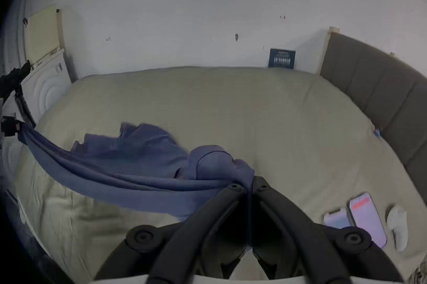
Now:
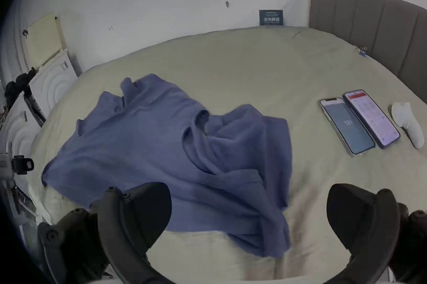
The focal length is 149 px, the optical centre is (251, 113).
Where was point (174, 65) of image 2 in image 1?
[169, 124]
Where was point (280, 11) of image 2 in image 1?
[293, 52]
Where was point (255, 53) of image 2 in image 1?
[263, 127]
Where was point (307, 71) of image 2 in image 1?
[317, 169]
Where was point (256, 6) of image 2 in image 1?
[268, 43]
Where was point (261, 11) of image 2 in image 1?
[272, 50]
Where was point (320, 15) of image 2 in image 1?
[335, 66]
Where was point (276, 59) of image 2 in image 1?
[286, 144]
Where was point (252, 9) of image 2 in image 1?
[263, 46]
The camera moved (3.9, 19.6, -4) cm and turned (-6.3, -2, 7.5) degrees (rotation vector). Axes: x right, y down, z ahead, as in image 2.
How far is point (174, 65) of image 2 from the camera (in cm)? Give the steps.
Match in image 1: (169, 124)
Lens distortion: too large to triangulate
Depth by eye ≈ 47.9 cm
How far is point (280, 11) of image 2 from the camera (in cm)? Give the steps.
Match in image 1: (293, 52)
Lens distortion: too large to triangulate
Depth by eye ≈ 90.5 cm
